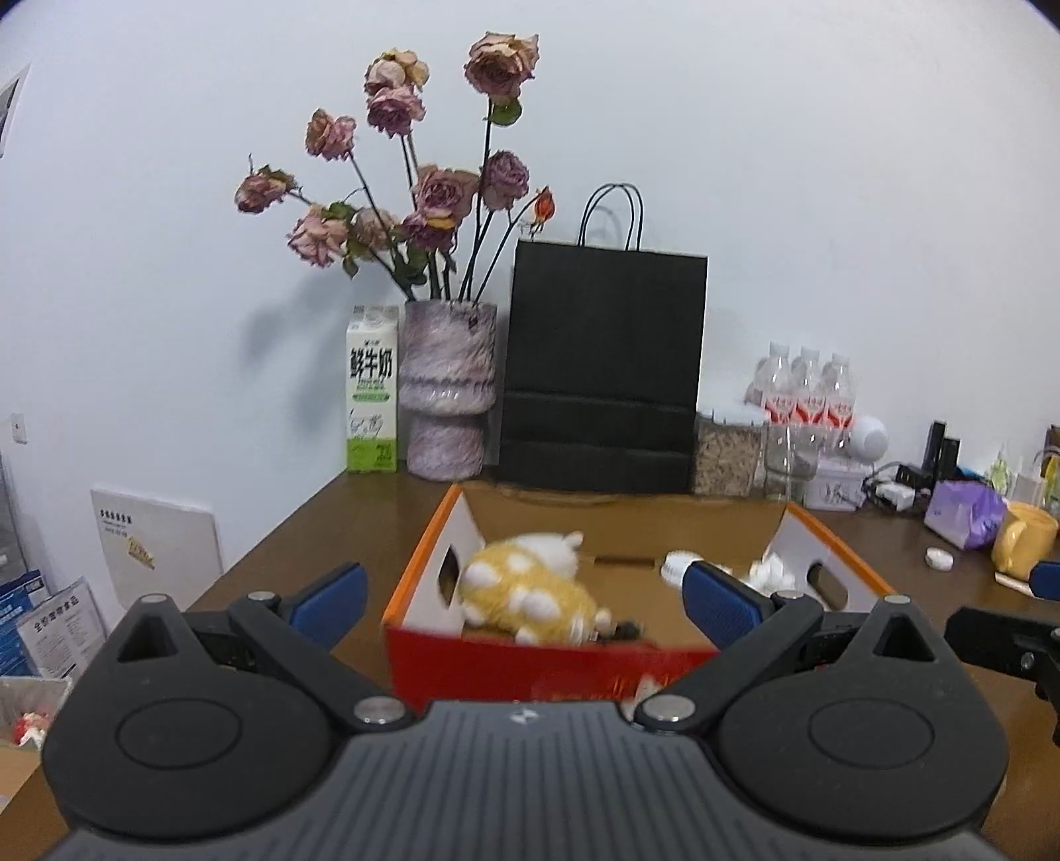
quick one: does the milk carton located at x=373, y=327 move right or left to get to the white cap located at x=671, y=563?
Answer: Right
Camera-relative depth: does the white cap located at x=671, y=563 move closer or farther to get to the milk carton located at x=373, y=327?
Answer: Farther
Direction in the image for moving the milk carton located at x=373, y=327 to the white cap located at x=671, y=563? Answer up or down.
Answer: Down
